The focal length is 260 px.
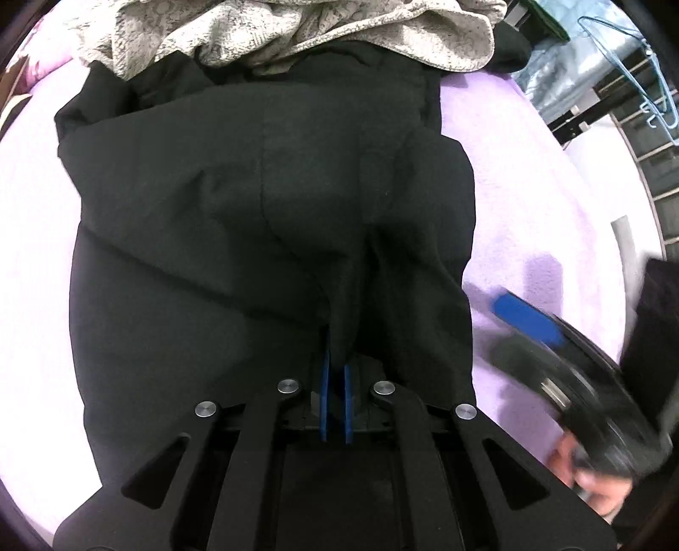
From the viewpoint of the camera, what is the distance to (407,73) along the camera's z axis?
0.626 ft

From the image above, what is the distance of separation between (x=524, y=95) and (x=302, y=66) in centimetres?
36.4

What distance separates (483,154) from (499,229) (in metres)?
0.08

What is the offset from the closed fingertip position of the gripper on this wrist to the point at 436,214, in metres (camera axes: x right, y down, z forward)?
(0.058, -0.071, 0.010)

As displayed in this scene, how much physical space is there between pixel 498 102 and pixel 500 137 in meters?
0.07

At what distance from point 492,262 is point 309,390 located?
8.09 inches

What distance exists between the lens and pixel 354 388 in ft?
0.26

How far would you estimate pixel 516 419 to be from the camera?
19.0 centimetres

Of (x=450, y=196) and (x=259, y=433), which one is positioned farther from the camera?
(x=450, y=196)

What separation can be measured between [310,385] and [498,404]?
21.3 centimetres

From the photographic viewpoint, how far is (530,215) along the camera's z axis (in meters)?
0.21

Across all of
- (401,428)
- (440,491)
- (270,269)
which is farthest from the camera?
(270,269)

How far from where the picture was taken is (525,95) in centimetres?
26.6

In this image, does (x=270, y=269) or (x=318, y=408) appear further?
(x=270, y=269)

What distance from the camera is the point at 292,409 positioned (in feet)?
0.24

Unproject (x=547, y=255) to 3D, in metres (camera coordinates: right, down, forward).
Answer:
(0.223, -0.023, 0.209)

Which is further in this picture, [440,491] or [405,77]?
[405,77]

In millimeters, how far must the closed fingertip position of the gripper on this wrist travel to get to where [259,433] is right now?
76

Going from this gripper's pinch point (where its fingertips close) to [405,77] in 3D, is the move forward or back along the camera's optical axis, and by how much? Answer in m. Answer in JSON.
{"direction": "forward", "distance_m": 0.058}

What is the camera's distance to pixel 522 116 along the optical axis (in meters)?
0.24

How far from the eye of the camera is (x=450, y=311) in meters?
0.14

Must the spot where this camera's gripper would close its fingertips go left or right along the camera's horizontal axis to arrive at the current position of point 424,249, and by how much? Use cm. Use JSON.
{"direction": "right", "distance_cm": 4.9}

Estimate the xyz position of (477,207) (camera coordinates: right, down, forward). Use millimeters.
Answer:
(134, -66, 217)

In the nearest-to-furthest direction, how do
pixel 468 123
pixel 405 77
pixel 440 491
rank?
1. pixel 440 491
2. pixel 405 77
3. pixel 468 123

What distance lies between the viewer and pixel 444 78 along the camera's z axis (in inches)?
9.03

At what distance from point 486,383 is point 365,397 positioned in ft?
0.60

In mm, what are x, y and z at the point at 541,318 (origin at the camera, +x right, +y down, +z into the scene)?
(141, 29, 138)
